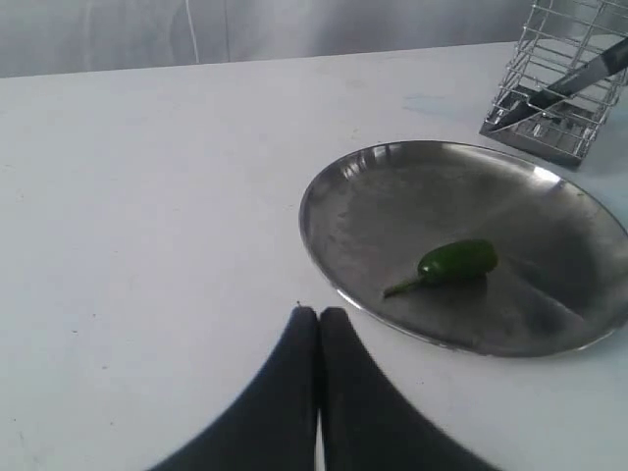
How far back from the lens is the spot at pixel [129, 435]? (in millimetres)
Around 240 millimeters

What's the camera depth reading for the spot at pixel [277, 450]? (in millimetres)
Around 63 millimeters

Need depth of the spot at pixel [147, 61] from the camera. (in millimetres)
Around 727 millimeters

